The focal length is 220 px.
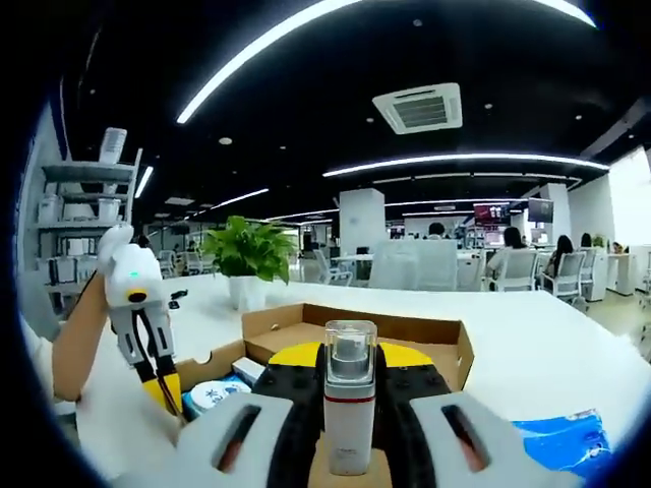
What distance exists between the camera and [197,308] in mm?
657

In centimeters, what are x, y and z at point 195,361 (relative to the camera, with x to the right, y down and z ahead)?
(-18.8, 14.5, 19.8)

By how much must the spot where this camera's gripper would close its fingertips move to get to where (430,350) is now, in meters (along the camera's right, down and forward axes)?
(0.115, 0.091, 0.136)

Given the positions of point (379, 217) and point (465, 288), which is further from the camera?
point (379, 217)

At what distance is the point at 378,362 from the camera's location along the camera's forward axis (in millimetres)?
95

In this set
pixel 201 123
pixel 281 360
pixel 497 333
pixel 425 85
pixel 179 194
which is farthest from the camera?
pixel 179 194

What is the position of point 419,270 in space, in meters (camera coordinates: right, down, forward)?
(0.380, 0.113, 1.010)

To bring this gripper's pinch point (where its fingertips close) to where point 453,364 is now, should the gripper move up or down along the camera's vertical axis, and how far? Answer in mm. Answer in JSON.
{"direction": "down", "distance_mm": 87}

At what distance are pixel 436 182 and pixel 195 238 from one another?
6.05 metres

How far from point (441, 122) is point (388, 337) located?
2.71 metres

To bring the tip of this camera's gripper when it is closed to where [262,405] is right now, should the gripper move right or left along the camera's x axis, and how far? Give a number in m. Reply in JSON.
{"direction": "left", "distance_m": 0.037}

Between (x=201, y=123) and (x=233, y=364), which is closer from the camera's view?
(x=233, y=364)

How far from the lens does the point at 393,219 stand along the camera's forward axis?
4769 millimetres

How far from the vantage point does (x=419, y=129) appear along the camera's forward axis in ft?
7.72

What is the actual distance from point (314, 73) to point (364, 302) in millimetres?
2166

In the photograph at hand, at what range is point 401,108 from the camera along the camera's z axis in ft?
6.39

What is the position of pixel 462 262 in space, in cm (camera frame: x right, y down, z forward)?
(157.8, 19.5, 251.8)

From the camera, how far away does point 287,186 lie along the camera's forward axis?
4.85m

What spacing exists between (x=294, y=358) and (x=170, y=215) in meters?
6.32

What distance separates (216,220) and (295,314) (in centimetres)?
562.6

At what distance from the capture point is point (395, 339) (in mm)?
318

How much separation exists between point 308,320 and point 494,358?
384 mm

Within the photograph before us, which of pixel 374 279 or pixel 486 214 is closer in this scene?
pixel 374 279

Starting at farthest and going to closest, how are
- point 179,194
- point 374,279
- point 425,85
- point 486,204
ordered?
point 179,194
point 486,204
point 425,85
point 374,279

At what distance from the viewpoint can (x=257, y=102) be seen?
1974 millimetres

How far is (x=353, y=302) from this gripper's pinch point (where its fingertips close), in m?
0.71

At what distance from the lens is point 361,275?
12.744 feet
